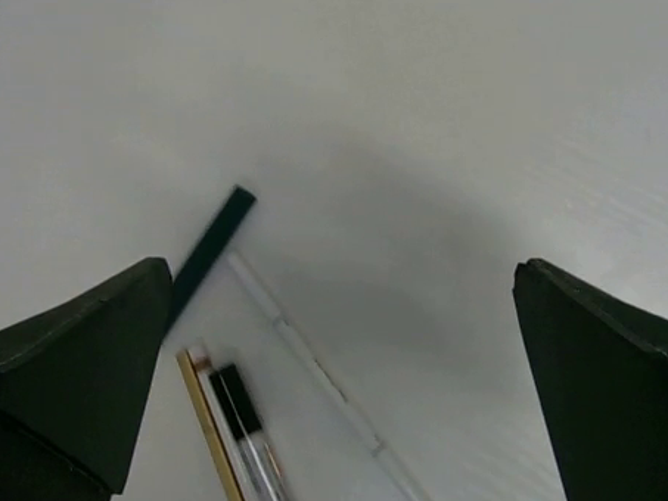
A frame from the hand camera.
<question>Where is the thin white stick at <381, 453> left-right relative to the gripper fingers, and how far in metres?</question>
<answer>0.016 to the right</answer>
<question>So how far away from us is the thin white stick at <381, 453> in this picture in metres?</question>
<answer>0.260</answer>
